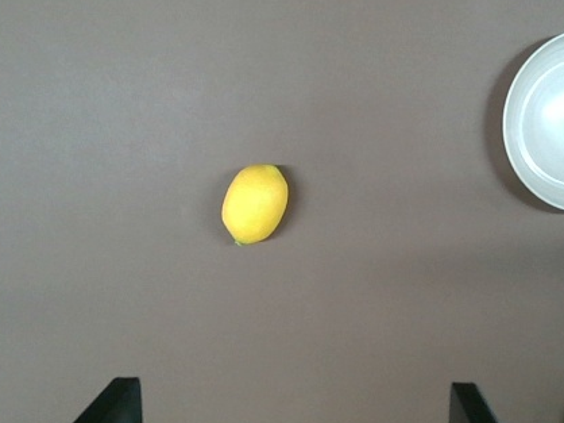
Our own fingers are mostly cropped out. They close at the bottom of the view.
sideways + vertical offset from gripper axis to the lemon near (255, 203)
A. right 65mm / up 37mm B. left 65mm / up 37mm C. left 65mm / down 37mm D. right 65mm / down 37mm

B

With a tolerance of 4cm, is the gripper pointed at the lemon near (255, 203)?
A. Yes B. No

B

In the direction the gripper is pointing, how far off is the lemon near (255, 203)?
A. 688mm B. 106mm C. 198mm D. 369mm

D

